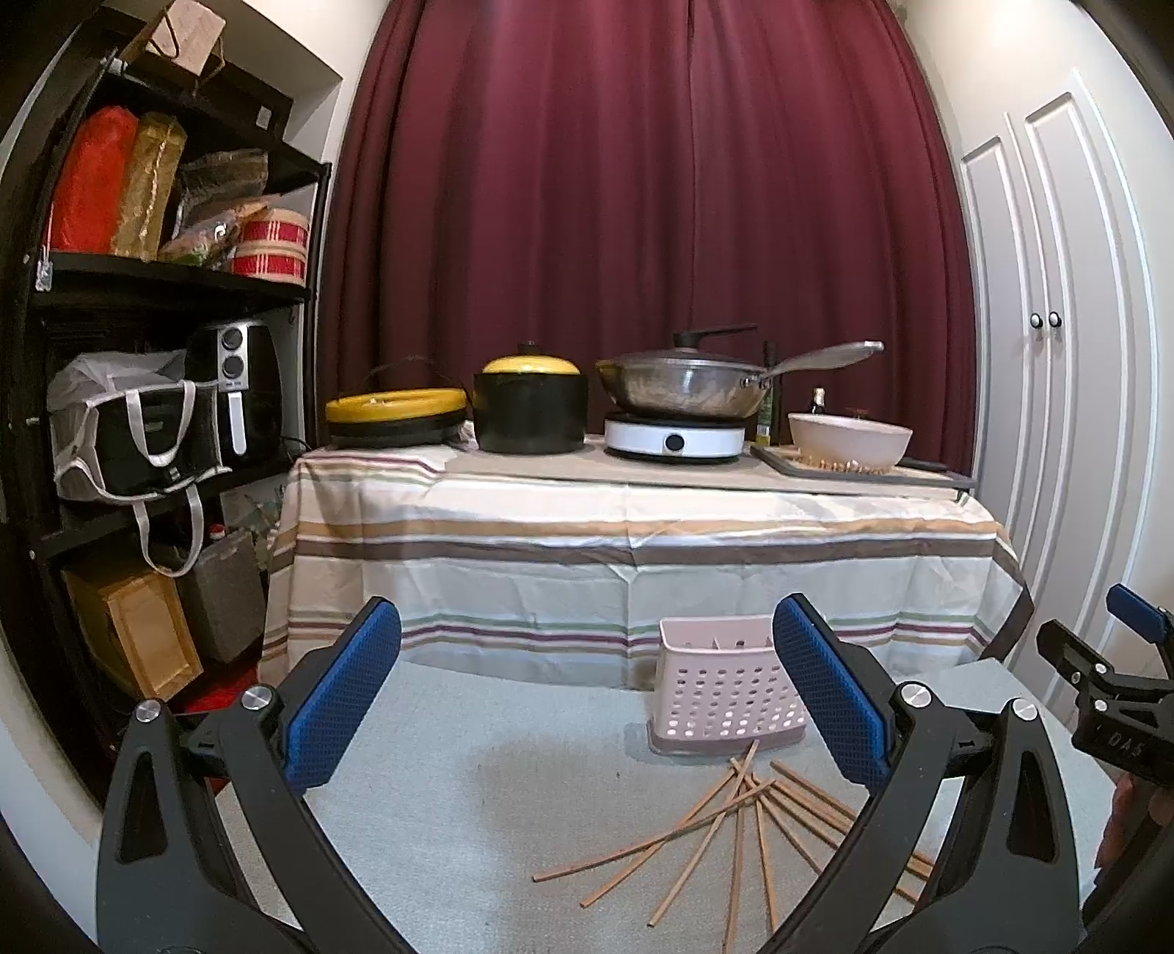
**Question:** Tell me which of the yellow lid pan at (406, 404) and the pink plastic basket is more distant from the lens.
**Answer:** yellow lid pan

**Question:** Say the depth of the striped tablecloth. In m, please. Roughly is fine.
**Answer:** 0.63

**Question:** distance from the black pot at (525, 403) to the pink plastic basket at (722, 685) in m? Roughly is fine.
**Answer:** 0.54

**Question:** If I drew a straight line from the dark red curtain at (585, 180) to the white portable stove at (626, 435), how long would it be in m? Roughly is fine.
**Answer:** 0.73

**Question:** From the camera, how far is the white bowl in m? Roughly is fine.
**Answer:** 0.65

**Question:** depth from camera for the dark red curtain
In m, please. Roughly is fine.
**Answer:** 0.98

